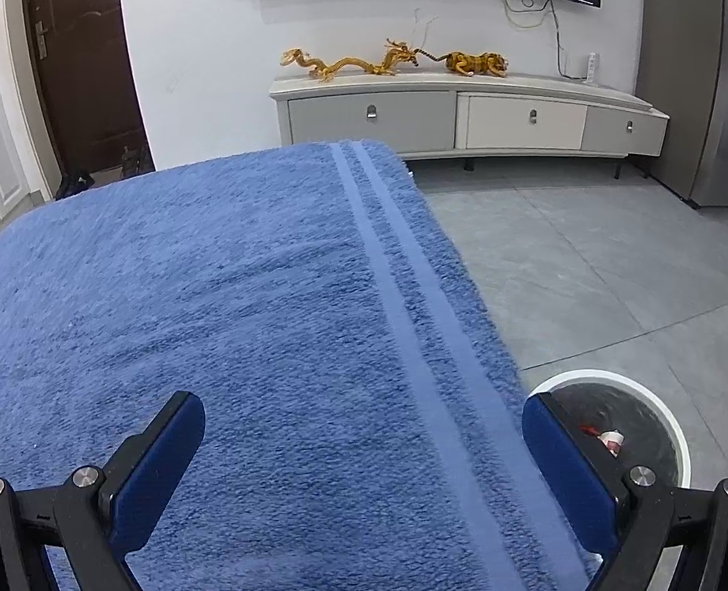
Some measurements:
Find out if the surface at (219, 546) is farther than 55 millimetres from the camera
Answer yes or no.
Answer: Yes.
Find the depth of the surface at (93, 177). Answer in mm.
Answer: The camera depth at the surface at (93, 177) is 1788 millimetres.
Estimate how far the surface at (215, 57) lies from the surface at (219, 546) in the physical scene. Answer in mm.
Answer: The Euclidean distance from the surface at (219, 546) to the surface at (215, 57) measures 1590 millimetres.
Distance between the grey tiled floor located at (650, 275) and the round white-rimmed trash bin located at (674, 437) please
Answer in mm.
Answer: From the grey tiled floor located at (650, 275) to the round white-rimmed trash bin located at (674, 437) it is 869 millimetres.
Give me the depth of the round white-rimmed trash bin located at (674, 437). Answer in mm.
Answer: The distance between the lens and the round white-rimmed trash bin located at (674, 437) is 339 millimetres.
